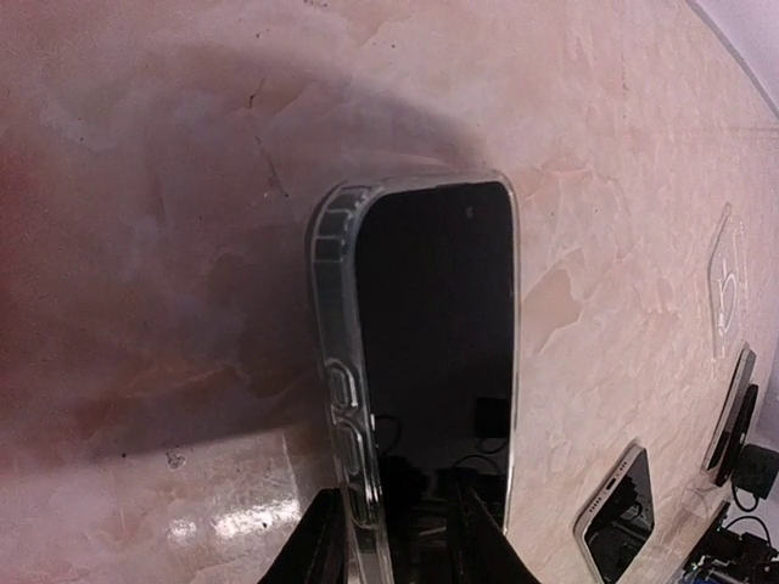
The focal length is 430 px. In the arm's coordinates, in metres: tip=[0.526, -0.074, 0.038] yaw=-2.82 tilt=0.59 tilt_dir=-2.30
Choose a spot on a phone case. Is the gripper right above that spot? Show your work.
Phone case: at (336, 222)
Where the gripper would land: (385, 494)
Offset right in the picture: about -0.008 m
Offset up in the picture: about 0.066 m
Picture right, in the arm's axes = (cos(yaw), sin(yaw)) = (cos(-2.82), sin(-2.82)) = (-0.949, -0.316)
Picture up, in the arm's axes = (-sin(yaw), cos(yaw)) = (0.316, -0.949)
Move = offset right * picture right + offset up * picture up = -0.008 * (-0.949, -0.316) + 0.066 * (0.316, -0.949) = (0.028, -0.060) m
New position = tip + move = (0.526, -0.074) + (0.028, -0.060) = (0.554, -0.134) m
Distance to move = sqrt(0.028^2 + (-0.060)^2) = 0.066 m
Lined up (within 0.02 m)? 0.066 >= 0.02, so no
